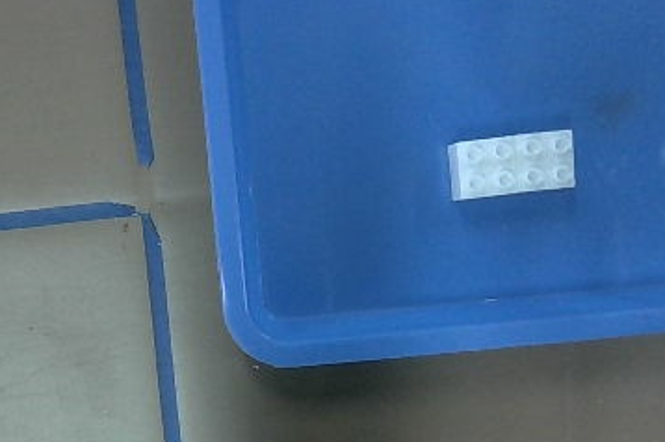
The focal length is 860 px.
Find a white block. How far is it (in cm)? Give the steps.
Position in the image: (530, 162)
Edge pixels: (449, 172), (573, 157)
Size in pixels = sqrt((573 - 449)^2 + (172 - 157)^2) = 125 px
Physical size ≈ 6.9 cm
Depth = focal length * physical size / size in pixels = 860 * 6.9 / 125 = 47.5 cm
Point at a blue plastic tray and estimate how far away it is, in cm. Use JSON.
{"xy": [391, 19], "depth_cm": 49.5}
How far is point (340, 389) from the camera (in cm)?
51.9
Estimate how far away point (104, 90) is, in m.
0.501
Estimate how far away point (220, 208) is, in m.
0.476
